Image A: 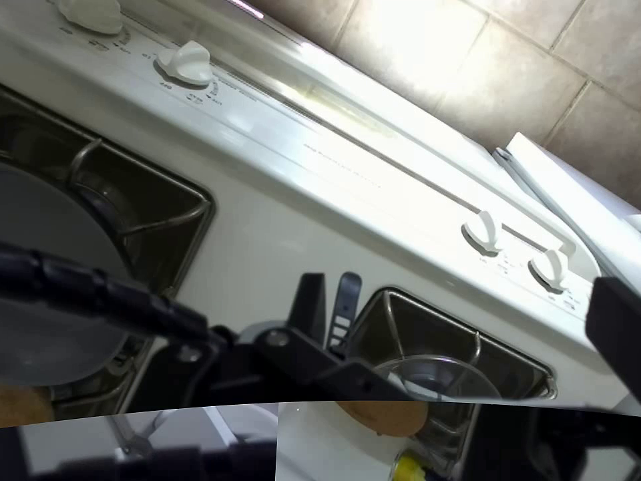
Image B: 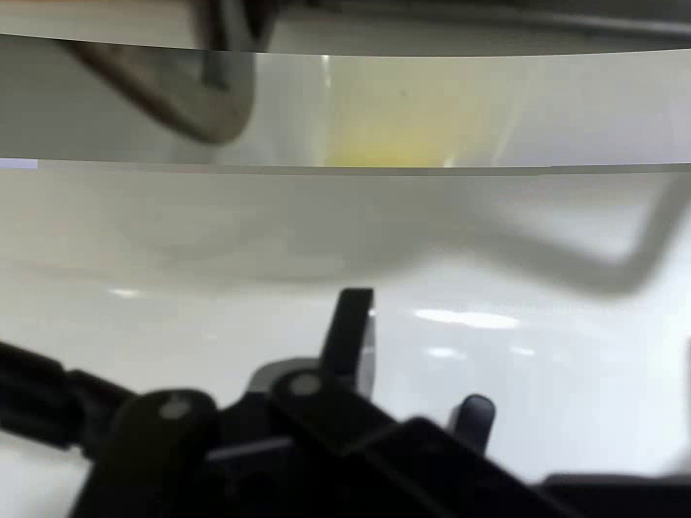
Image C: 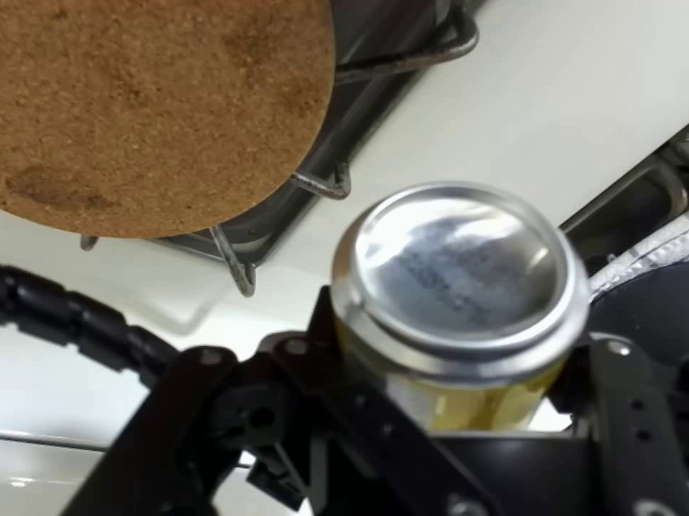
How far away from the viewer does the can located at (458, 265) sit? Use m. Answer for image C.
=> ~0.127 meters
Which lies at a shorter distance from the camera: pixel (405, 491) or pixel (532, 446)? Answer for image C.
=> pixel (405, 491)
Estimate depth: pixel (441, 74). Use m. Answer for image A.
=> ~0.713 meters
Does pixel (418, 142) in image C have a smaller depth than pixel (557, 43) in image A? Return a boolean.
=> true
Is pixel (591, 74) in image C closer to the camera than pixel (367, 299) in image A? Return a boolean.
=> true
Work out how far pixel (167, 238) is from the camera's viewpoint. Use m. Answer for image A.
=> ~0.457 meters
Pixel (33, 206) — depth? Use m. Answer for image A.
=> ~0.410 meters
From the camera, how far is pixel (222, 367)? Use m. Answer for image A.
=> ~0.113 meters
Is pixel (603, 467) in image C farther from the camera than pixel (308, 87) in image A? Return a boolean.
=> false
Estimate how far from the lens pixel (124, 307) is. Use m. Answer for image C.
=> ~0.362 meters
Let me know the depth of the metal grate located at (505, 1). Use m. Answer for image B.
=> ~0.132 meters
